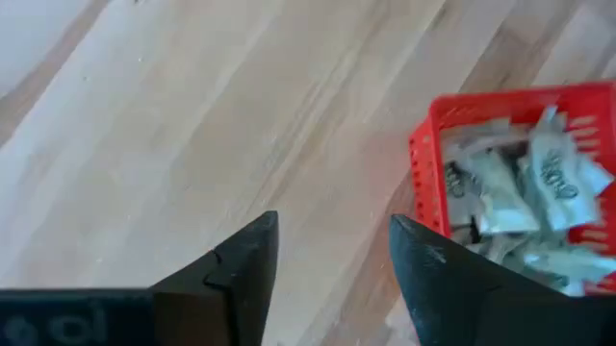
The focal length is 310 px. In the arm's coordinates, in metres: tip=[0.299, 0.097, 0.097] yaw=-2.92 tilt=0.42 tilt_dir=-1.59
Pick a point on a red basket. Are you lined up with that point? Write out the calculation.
Red basket: pixel (584, 100)
Where the gripper would land: (310, 213)
Error right in the image ~ 0.160 m
Error up in the image ~ 0.068 m
Image right, in the arm's axes = (cos(yaw), sin(yaw)) = (cos(-2.92), sin(-2.92)) = (-0.976, -0.220)
Image up, in the arm's axes = (-sin(yaw), cos(yaw)) = (0.220, -0.976)
Move = error right * image right + error up * image up = 0.160 * (-0.976, -0.220) + 0.068 * (0.220, -0.976) = (-0.141, -0.102) m
New position = tip + move = (0.299, 0.097) + (-0.141, -0.102) = (0.158, -0.005) m
Distance to move = sqrt((-0.141)**2 + (-0.102)**2) = 0.174 m
Lined up (within 0.02 m)? 0.174 >= 0.02, so no
